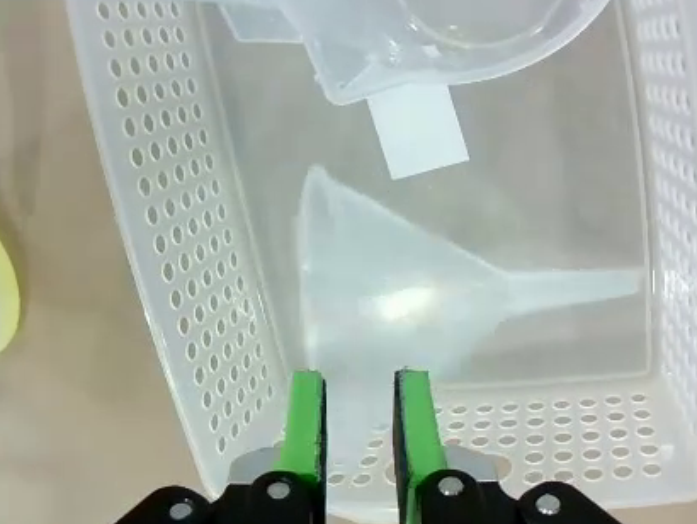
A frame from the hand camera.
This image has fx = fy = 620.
> How far from the camera would you say the funnel at 386,295 is? Answer in cm.
29.4 cm
> Would you say the spot at 629,0 or the spot at 218,465 is farther from the camera?
The spot at 218,465
> Depth ordering question: the spot at 179,495 in front of the spot at 595,128 relative to the camera? Answer yes or no.
Yes
> In the actual world, the spot at 629,0 is how far from the funnel at 386,295? Answer in cm.
17.4 cm
